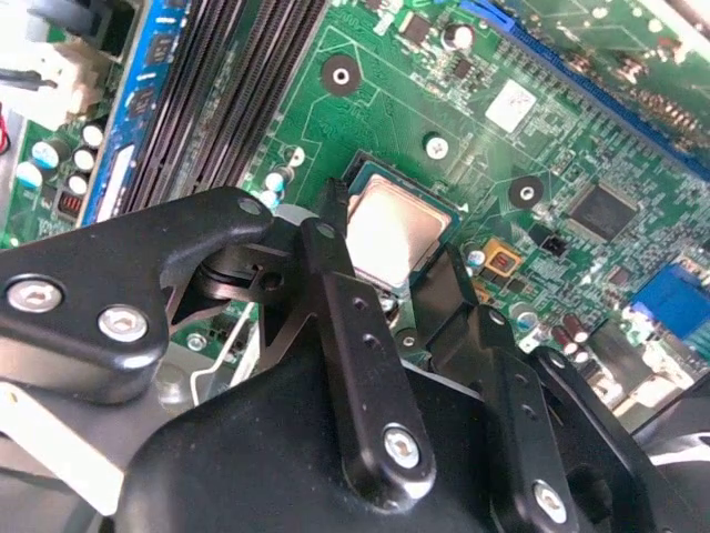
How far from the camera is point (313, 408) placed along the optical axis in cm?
7.1

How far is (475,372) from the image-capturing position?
107mm

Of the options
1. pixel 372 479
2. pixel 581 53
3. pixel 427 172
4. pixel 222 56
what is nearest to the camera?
pixel 372 479

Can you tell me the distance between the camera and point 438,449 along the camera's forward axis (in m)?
0.076

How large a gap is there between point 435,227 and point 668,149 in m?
0.075

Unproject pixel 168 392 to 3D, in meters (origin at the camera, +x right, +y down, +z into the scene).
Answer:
(-0.086, 0.060, 0.202)

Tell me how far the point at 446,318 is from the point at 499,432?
0.169 feet

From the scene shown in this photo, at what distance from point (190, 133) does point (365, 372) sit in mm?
102

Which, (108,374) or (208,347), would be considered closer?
(108,374)

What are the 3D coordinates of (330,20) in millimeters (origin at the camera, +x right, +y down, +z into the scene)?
(-7, -70, 127)

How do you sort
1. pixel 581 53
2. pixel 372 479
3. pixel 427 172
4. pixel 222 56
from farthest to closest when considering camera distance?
pixel 427 172 > pixel 222 56 > pixel 581 53 > pixel 372 479

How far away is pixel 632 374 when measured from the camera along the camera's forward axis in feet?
0.522

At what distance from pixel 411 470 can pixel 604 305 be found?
5.86 inches

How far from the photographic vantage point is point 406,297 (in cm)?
17.1

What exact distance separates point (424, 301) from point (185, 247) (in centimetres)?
8.6

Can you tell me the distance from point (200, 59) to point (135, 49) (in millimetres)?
30

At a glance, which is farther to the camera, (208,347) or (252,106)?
(208,347)

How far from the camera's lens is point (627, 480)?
9.2 centimetres

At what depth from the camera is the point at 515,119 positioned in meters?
0.142

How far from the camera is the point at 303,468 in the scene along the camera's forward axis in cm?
6.2

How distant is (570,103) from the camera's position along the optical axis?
14.0cm

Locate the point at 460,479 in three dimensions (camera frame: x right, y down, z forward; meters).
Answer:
(0.018, 0.036, 0.073)

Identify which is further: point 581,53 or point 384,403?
point 581,53
